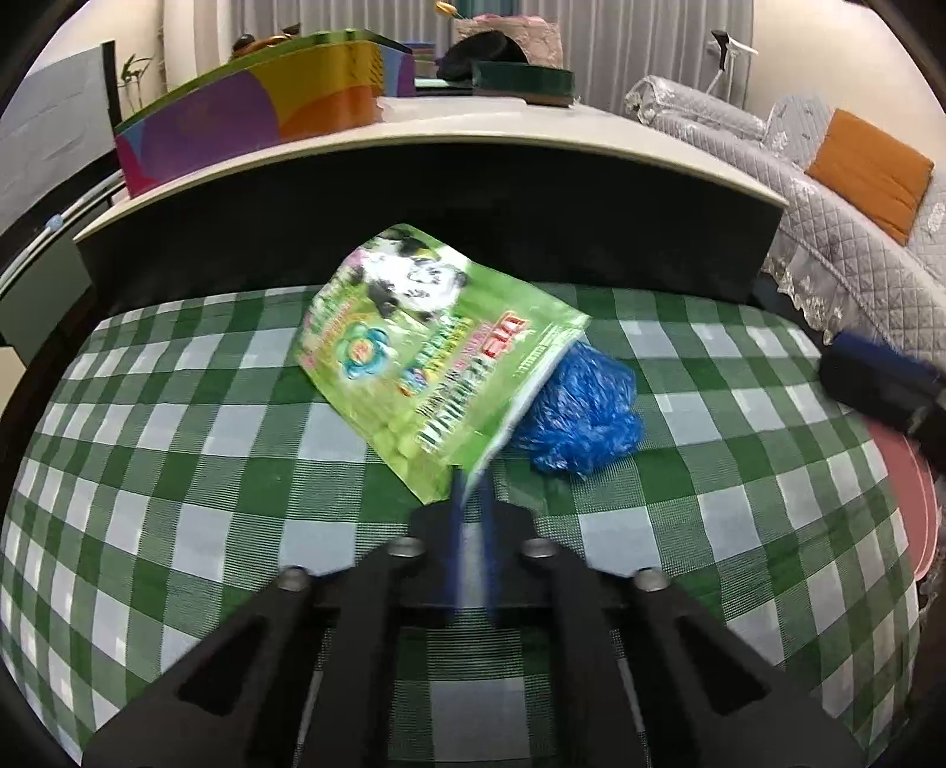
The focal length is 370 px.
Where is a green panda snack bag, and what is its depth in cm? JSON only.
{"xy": [431, 350], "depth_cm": 15.2}
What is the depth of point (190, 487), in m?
0.129
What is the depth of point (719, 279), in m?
0.216
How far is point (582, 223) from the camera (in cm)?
19.3
